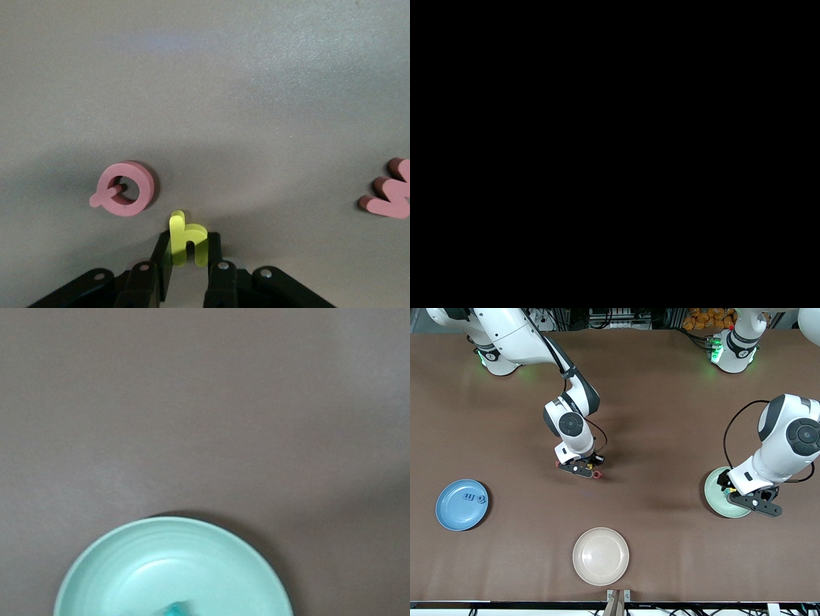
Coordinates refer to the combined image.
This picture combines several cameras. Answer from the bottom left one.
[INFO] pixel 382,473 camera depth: 14.6 inches
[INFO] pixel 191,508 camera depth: 15.3 inches
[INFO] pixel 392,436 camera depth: 14.5 inches
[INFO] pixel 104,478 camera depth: 15.7 inches
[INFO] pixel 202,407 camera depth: 15.3 inches
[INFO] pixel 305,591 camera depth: 14.8 inches
